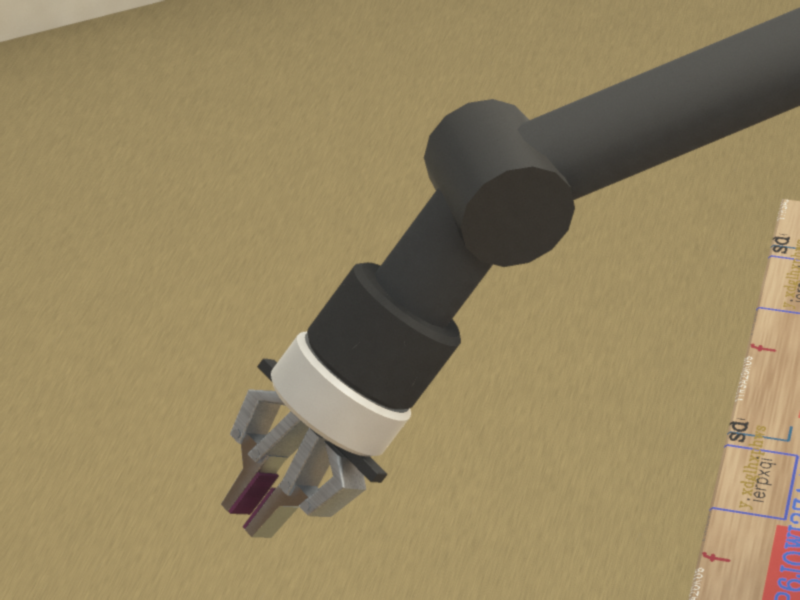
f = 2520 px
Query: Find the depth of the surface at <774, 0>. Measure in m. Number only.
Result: 3.63
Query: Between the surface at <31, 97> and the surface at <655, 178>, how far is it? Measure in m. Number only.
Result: 0.86
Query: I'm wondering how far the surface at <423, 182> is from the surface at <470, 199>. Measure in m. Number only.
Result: 2.13
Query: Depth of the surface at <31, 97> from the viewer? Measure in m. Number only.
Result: 3.44
